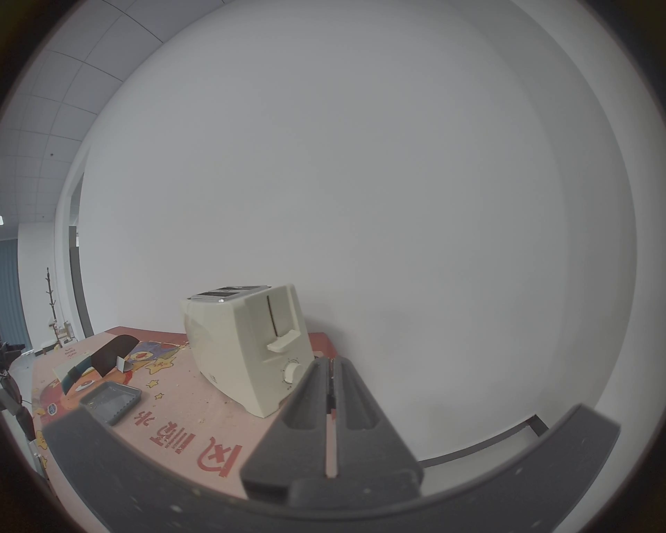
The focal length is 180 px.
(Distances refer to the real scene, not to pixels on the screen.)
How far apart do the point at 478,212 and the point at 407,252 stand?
0.219 m

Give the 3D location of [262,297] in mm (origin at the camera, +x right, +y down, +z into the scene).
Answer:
(-91, 41, 225)

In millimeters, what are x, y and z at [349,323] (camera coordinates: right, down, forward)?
(43, 144, 440)

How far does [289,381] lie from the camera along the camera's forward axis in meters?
0.218

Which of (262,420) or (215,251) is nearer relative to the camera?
(262,420)

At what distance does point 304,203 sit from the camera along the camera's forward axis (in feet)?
1.376

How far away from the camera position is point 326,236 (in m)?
0.421

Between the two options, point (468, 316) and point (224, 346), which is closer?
point (224, 346)

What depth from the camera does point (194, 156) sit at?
441mm

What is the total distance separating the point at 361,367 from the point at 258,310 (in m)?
0.364

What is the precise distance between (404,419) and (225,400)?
1.768ft

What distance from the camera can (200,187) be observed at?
45.0 centimetres

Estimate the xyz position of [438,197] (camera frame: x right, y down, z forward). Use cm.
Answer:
(25.3, -16.3, 37.6)

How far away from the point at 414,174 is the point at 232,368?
0.511 meters

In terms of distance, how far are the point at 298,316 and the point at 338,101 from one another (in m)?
0.535

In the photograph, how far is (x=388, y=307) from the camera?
0.422 meters

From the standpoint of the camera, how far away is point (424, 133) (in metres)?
0.364

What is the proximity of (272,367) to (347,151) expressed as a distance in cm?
46.7

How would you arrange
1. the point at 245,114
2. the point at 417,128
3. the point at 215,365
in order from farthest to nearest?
the point at 245,114 → the point at 417,128 → the point at 215,365

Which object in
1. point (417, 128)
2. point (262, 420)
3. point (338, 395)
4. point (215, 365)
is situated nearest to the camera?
point (338, 395)

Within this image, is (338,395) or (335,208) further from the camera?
(335,208)

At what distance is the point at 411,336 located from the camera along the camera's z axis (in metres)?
0.421

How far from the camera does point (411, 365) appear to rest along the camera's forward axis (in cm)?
42.9
